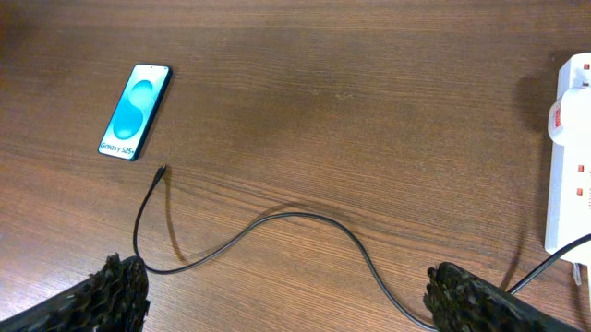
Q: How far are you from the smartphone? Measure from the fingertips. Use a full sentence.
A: Measured from the fingertips, the smartphone is 44.5 centimeters away.
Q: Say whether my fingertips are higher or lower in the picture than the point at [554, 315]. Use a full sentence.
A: The fingertips are higher in the picture.
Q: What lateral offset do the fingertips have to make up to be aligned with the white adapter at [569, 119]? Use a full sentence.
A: Measured sideways from the fingers, the position of the white adapter is 24.3 centimeters right.
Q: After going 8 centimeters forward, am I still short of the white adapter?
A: Yes.
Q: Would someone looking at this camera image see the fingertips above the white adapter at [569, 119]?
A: No.
